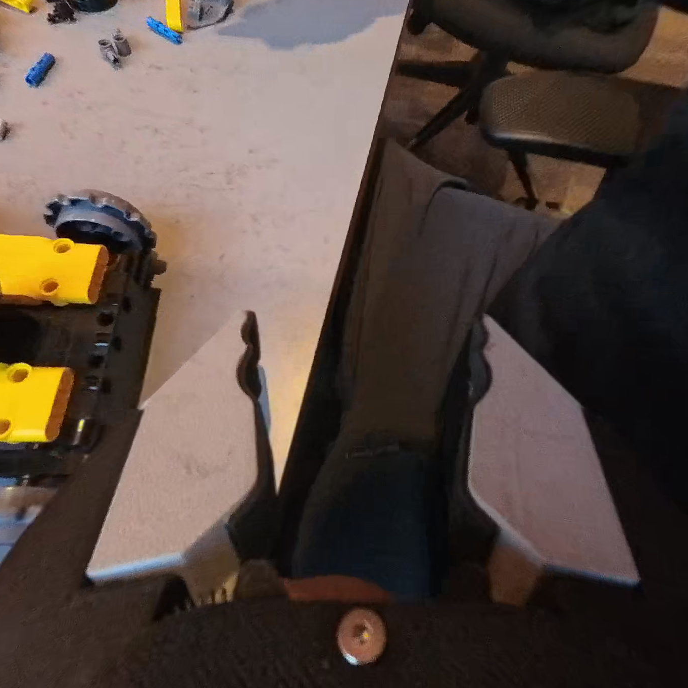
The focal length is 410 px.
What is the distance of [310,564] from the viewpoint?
0.221 metres

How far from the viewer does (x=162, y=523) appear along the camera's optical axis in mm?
68

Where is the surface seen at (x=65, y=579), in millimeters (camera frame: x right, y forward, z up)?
(-40, 61, -34)

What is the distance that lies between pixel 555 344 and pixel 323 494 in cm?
15.7

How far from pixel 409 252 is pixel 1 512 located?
0.884 feet

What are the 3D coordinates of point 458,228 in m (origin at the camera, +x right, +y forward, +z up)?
(0.094, 0.325, 0.092)

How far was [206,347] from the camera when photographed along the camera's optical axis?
11.2cm

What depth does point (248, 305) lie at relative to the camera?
0.193 metres

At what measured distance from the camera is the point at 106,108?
0.777 ft

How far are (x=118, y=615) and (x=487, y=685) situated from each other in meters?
0.048

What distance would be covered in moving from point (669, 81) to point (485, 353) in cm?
195.3

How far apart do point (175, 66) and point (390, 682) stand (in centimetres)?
31.2

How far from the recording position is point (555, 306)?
0.739 feet

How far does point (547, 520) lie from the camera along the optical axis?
0.213 ft

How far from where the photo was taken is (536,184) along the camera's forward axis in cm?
118.7

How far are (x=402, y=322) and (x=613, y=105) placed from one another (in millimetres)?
254

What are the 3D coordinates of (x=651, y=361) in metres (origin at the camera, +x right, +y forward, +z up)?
(0.133, 0.167, -0.008)

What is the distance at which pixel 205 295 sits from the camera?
193 mm
